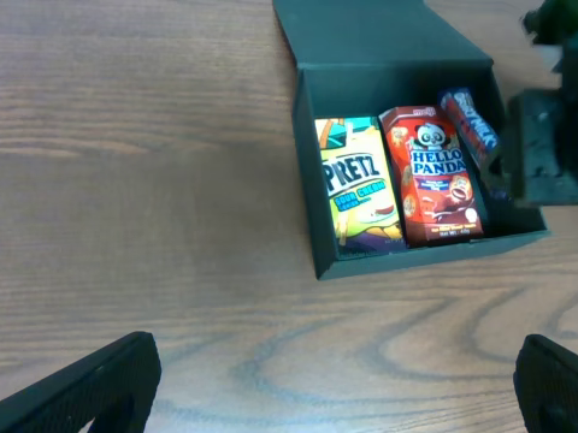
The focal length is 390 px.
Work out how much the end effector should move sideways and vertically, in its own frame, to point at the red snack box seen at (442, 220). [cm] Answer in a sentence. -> The alignment correction needed for the red snack box seen at (442, 220) in the gripper frame is 10.0 centimetres right and 9.0 centimetres down.
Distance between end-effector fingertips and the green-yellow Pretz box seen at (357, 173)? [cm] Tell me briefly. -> Estimated at 29.2 centimetres.
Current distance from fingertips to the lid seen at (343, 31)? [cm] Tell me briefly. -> 39.1 centimetres from the fingertips.
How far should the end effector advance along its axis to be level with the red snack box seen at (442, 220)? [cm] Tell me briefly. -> Approx. 25.3 centimetres.
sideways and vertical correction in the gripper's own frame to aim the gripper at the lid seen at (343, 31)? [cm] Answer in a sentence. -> To line the gripper up with the lid seen at (343, 31) in its own frame, it should move 0.9 centimetres right and 6.7 centimetres up.
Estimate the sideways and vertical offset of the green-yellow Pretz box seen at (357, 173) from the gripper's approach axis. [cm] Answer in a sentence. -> The gripper should go 2.1 centimetres right and 5.6 centimetres down.
